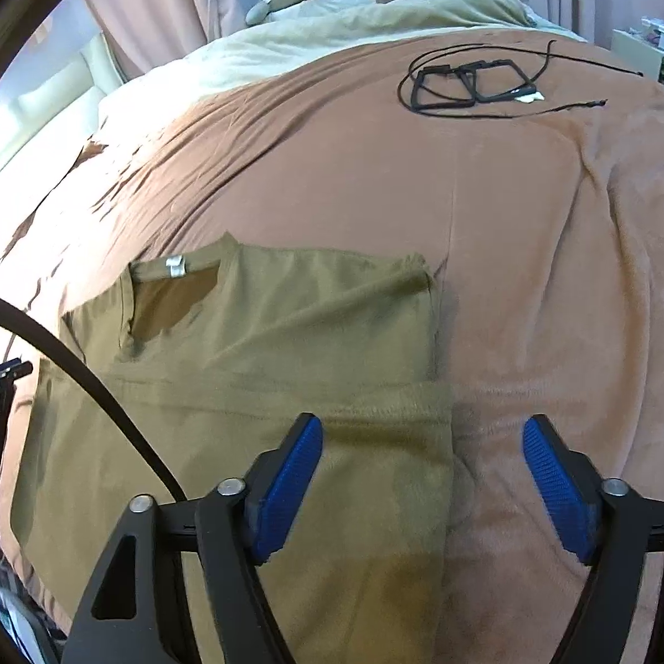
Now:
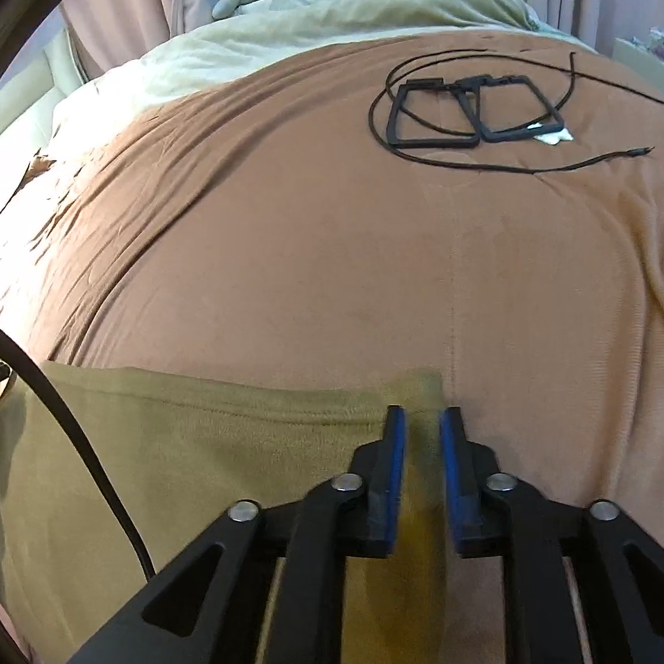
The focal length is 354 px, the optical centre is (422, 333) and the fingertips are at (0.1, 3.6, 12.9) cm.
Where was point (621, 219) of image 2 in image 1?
[569, 136]
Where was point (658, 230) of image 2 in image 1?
[599, 142]
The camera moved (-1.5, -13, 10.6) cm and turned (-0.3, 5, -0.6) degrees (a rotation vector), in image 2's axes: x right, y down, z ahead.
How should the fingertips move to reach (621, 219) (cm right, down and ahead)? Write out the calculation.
Match in image 1: (569, 136)
Lens distortion: too large to triangulate
Depth by eye ≈ 23.3 cm
Right of the camera ≈ 15.5 cm
Down from the camera ≈ -8.8 cm
From the fingertips = (right, down, depth) - fingertips = (15.5, -8.8, 23.3) - (0.1, 3.6, 12.9) = (15.4, -12.4, 10.4) cm
Would the fingertips close on that exact spot? no
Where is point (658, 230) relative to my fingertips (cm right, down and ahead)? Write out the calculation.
Match in image 1: (599, 142)
Lens distortion: significant, but it mostly cancels in the depth
Without the rotation = (599, 142) rotated by (0.3, -5, 0.6) degrees = (564, 149)
Parallax in x = 564 - 658 = -94 px
Pixels from centre = 564 - 422 = 142 px
Depth = (focal length × move right - pixels from centre × move ahead) / parallax = (354 × (-1.5) - 142 × 10.6) / (-94) = (-531 - 1505.2) / (-94) = -2036.2 / (-94) = 21.7 cm
Right of the camera ≈ 18.0 cm
Down from the camera ≈ -7.8 cm
From the fingertips = (right, down, depth) - fingertips = (18.0, -7.8, 21.7) - (0.1, 3.6, 12.9) = (17.9, -11.4, 8.8) cm
Would the fingertips close on that exact spot? no
